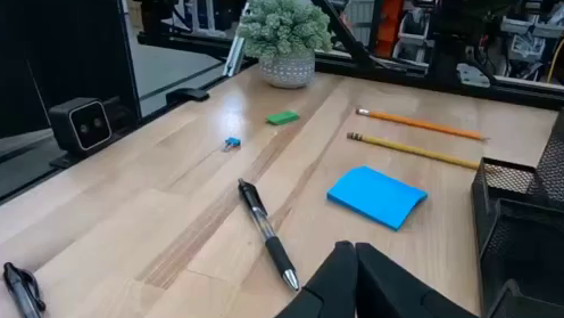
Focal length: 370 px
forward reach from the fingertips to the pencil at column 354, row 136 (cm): 37.9
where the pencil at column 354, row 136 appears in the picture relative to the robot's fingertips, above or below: above
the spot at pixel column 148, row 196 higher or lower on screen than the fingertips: higher
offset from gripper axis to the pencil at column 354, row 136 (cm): 3.7 right, 4.2 down
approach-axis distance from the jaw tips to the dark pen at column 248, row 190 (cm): 22.8
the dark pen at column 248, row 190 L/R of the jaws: left
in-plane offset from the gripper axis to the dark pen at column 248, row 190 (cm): 7.5 left, 6.3 down
